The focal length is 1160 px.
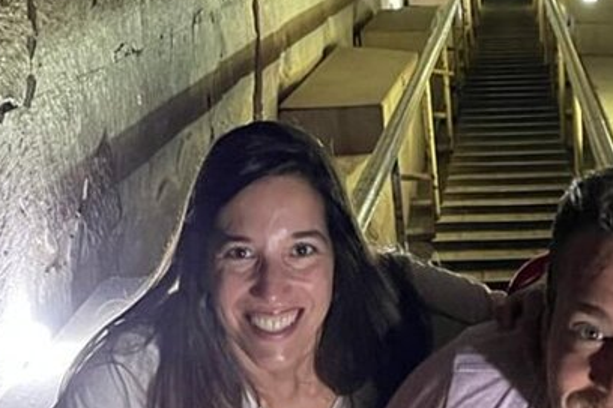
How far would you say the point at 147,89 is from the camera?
3.51 metres

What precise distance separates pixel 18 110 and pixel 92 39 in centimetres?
51

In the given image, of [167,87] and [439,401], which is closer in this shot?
[439,401]

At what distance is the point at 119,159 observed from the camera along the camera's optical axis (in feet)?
10.6

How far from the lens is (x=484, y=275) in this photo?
5.70 metres

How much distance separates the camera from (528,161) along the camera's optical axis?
7.54 m

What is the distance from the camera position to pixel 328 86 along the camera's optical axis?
5560mm

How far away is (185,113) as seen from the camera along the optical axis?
392cm

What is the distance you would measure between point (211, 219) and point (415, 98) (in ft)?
8.08

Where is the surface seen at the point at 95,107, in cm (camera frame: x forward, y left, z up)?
(305, 54, 25)

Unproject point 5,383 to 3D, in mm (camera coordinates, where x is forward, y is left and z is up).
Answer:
(2478, 626, -374)

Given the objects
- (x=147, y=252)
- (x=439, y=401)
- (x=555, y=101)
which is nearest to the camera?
(x=439, y=401)

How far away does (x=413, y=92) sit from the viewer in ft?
13.1

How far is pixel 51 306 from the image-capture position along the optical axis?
2.76 m

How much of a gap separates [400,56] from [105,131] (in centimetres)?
349

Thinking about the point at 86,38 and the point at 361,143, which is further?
the point at 361,143

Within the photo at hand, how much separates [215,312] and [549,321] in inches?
20.4

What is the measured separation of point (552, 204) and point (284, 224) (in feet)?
16.6

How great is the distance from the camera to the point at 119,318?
1714 millimetres

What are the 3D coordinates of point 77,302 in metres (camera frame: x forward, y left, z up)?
(2.91, 0.56, -0.24)

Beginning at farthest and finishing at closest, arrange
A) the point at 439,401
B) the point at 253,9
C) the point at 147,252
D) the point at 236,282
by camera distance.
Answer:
the point at 253,9
the point at 147,252
the point at 236,282
the point at 439,401

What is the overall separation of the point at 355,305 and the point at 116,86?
1.73m

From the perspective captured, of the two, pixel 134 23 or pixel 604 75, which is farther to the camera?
pixel 604 75
